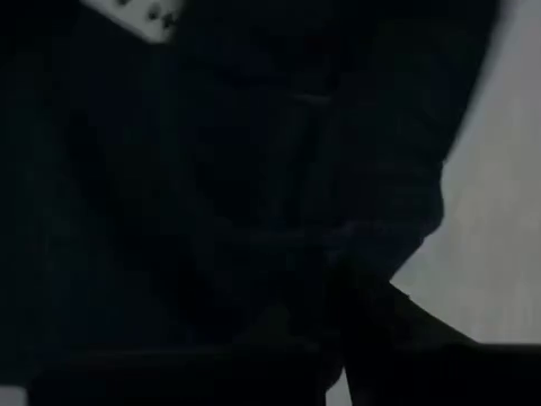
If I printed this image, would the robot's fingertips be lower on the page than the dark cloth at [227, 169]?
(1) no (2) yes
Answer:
2
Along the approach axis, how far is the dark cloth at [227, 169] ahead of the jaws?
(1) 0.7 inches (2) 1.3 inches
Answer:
2
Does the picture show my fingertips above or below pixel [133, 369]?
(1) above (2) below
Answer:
1
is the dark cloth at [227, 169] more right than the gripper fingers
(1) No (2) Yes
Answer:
1
